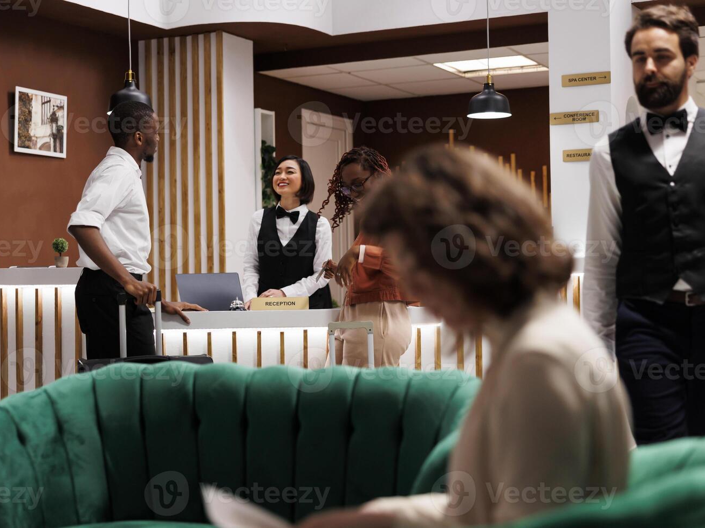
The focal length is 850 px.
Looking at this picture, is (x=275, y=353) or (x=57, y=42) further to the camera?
(x=57, y=42)

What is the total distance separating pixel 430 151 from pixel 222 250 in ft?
18.8

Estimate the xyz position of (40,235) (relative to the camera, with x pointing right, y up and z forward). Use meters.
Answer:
(-2.27, 0.21, 6.18)

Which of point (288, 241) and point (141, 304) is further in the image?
point (288, 241)

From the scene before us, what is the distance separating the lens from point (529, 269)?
104 centimetres

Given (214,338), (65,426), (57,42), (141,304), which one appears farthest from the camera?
(57,42)

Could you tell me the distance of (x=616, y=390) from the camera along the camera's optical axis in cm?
103

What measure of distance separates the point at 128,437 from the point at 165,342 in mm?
1806

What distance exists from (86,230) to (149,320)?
446 mm

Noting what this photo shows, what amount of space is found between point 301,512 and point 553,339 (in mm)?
1387

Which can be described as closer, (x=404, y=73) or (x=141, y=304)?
(x=141, y=304)

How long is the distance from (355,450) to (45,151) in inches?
189

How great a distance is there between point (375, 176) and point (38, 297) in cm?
212

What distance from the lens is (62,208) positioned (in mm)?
6374

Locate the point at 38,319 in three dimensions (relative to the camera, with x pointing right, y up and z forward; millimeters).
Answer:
(-1672, -294, 4525)

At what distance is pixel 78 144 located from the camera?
21.3 feet

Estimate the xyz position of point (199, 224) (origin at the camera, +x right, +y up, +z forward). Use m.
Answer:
(-1.22, 0.32, 6.77)

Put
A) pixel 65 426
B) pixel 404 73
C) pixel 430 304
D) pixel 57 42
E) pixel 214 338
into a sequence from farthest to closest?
1. pixel 404 73
2. pixel 57 42
3. pixel 214 338
4. pixel 65 426
5. pixel 430 304

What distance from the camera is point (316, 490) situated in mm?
2207

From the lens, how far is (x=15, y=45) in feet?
19.7

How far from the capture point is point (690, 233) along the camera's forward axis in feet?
6.88

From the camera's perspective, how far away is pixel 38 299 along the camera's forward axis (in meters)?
4.51

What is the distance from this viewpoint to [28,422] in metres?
2.24
